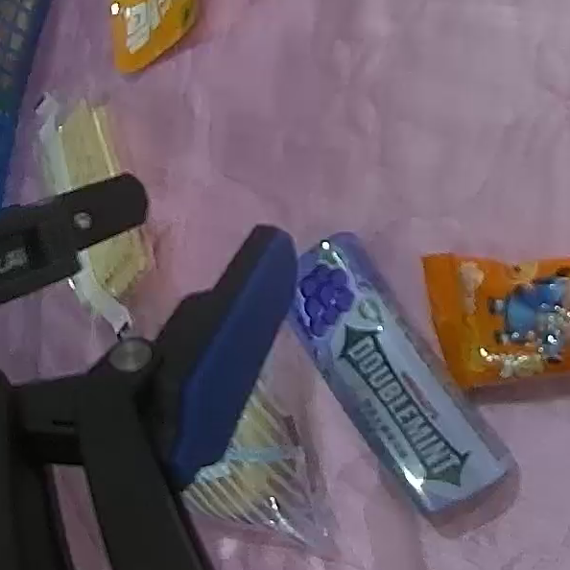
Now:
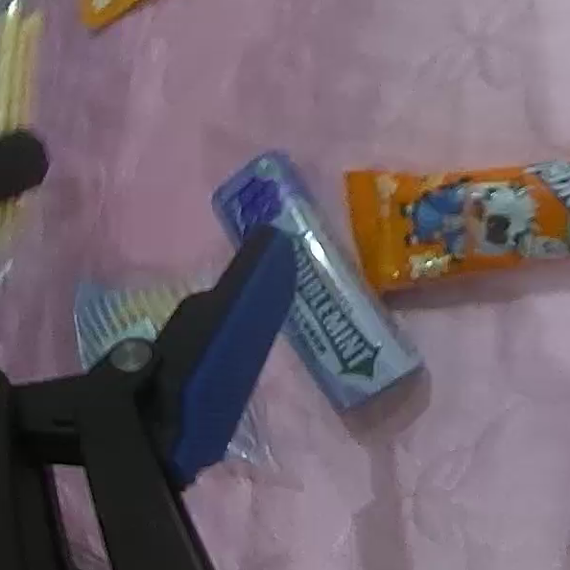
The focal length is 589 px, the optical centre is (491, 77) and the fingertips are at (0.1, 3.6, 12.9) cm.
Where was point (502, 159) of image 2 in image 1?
out of view
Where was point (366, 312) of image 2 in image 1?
[450, 414]
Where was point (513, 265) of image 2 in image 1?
out of view
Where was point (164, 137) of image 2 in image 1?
[214, 209]
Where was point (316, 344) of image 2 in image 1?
[395, 448]
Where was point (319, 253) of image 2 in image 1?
[396, 353]
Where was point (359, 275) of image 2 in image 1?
[441, 372]
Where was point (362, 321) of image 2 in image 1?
[447, 427]
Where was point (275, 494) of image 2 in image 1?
out of view
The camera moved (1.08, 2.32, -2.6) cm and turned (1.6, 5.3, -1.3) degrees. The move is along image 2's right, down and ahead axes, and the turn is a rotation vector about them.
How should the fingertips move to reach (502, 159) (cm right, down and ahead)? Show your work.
In image 1: out of view, so can't triangulate
Estimated depth ≈ 18.0 cm
Right of the camera = (x - centre x) · depth / focal length = (502 - 491) · 18.0 / 589 = 0.3 cm
Down from the camera = (y - centre y) · depth / focal length = (159 - 77) · 18.0 / 589 = 2.5 cm
Offset = (right, down, depth) - fingertips = (0.3, 2.5, 18.0) - (0.1, 3.6, 12.9) = (0.2, -1.1, 5.1) cm
If I closed now, would that point be between the fingertips? no
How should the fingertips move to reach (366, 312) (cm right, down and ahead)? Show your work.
In image 1: (450, 414)
Lens distortion: too large to triangulate
Estimated depth ≈ 15.0 cm
Right of the camera ≈ -3.4 cm
Down from the camera ≈ 6.5 cm
Offset = (right, down, depth) - fingertips = (-3.4, 6.5, 15.0) - (0.1, 3.6, 12.9) = (-3.5, 2.9, 2.1) cm
If I closed now, would that point be between the fingertips? no
